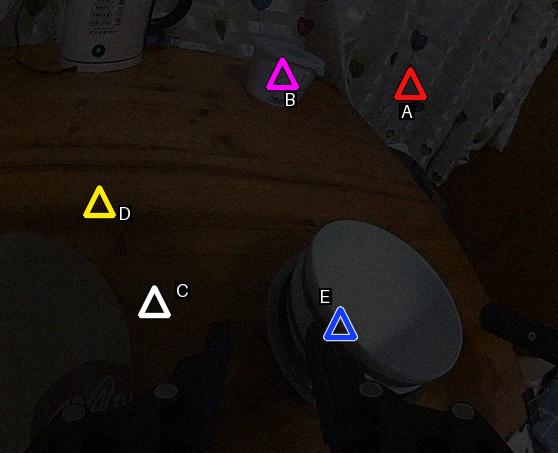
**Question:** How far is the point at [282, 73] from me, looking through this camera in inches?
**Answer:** 16 inches

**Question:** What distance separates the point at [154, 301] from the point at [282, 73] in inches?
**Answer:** 14 inches

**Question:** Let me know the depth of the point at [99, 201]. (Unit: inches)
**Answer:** 9 inches

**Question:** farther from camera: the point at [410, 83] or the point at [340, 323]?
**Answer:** the point at [410, 83]

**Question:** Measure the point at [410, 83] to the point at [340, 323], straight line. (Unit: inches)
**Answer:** 37 inches

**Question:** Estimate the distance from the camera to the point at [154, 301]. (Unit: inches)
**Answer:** 7 inches

